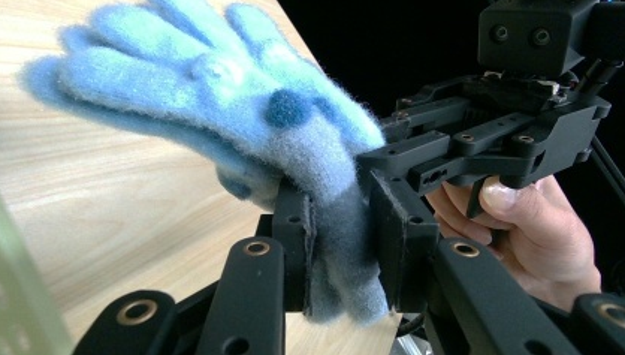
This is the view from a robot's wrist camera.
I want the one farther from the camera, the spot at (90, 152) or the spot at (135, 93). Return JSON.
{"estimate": "spot at (90, 152)"}
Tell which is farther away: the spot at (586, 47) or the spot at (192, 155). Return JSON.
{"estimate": "spot at (192, 155)"}
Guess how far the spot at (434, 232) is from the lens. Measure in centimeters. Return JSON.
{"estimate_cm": 6.3}
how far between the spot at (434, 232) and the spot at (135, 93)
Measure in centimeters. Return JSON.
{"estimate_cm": 7.4}
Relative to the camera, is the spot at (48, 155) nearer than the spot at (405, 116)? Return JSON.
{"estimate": false}
